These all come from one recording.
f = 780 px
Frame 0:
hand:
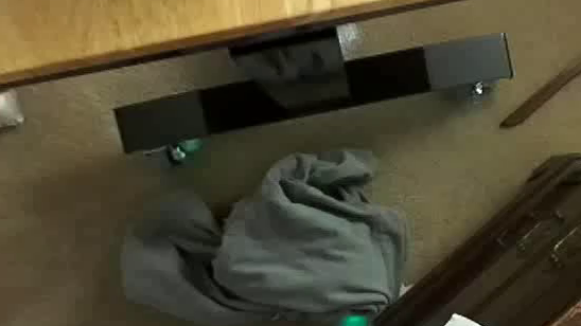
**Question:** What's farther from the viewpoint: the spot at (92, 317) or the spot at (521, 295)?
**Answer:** The spot at (92, 317).

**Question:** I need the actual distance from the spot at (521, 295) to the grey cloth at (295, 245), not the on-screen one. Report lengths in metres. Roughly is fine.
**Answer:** 0.5 metres.

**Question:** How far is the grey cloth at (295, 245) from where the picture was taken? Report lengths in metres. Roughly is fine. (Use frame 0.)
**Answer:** 1.2 metres.

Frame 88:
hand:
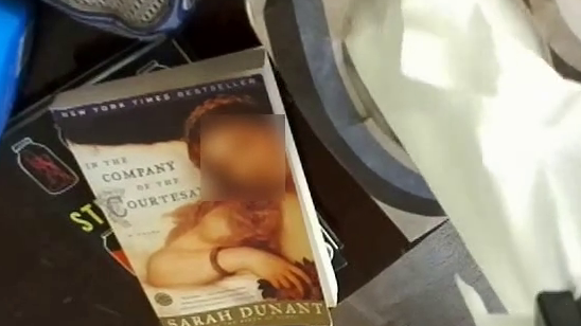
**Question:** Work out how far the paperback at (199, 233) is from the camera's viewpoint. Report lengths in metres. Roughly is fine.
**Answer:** 0.6 metres.

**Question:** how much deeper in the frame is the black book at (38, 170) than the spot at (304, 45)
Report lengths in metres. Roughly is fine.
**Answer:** 0.3 metres.

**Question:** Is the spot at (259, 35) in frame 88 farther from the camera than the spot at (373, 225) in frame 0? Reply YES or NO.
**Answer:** NO.

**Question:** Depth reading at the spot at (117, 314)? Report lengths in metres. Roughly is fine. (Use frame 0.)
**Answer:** 1.4 metres.

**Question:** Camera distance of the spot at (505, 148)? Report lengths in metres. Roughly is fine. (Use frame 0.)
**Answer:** 1.3 metres.

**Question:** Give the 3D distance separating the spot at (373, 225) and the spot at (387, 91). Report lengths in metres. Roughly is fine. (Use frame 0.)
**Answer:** 0.2 metres.

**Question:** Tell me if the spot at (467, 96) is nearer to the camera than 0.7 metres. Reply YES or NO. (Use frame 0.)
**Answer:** NO.

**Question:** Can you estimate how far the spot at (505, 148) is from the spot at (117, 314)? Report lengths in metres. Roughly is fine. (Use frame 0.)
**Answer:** 0.7 metres.

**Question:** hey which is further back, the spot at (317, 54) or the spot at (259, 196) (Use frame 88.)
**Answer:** The spot at (259, 196).

